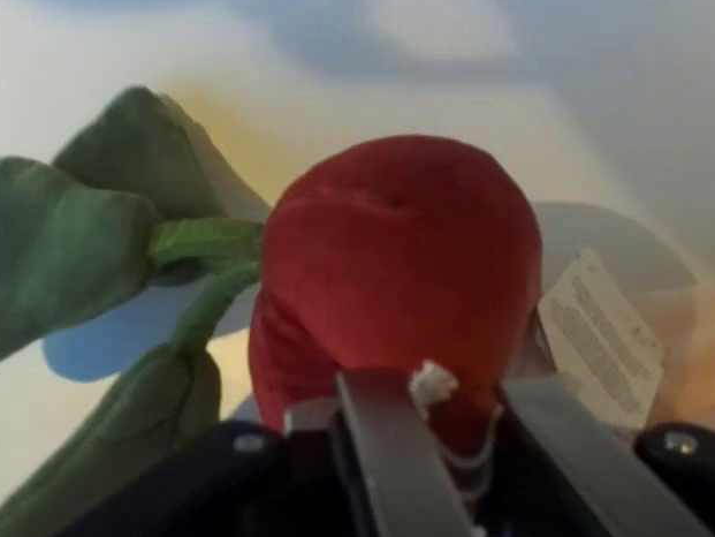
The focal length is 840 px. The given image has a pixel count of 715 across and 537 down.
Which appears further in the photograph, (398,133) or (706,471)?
(398,133)

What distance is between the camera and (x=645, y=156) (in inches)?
9.37

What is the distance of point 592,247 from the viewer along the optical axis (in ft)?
0.78

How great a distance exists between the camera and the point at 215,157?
26.2 cm

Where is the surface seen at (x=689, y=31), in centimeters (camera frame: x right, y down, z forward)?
(8.8, -6.3, 23.9)

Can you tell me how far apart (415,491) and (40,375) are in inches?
7.84

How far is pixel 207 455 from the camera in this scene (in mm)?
113

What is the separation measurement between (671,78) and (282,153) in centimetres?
10.9

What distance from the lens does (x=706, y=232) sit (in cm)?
23.3

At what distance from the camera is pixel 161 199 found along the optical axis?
248 millimetres

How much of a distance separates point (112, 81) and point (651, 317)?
0.18 metres

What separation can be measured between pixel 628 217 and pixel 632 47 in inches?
1.84

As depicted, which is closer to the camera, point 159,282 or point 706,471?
point 706,471

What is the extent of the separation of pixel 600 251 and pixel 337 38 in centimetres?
9.9

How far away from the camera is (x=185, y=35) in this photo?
0.27 m

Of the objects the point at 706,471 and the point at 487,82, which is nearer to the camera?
the point at 706,471

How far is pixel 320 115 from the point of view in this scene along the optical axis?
257mm

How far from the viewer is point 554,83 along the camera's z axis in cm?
24.4

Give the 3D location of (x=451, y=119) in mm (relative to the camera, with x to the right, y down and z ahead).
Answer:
(27, -43, 249)

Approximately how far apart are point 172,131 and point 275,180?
3.5cm

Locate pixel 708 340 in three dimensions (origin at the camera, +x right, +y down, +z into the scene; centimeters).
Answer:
(8.6, 1.8, 22.2)
